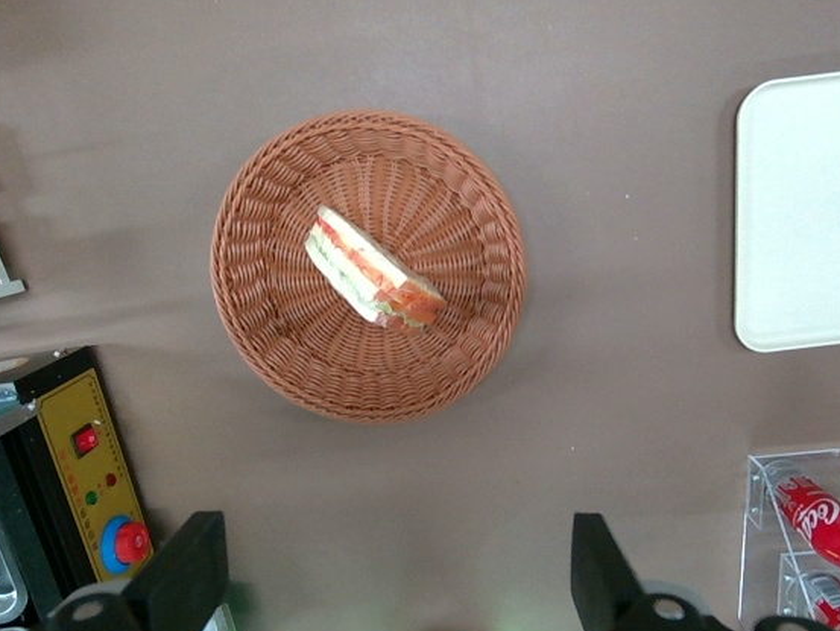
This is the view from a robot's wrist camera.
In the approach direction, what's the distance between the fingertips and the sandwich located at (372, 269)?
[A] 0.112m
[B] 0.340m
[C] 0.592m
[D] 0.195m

B

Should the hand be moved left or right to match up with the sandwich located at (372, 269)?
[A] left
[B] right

A

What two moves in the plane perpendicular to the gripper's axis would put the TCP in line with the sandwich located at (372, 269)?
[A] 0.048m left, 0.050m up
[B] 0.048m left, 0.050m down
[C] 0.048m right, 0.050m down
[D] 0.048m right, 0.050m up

A

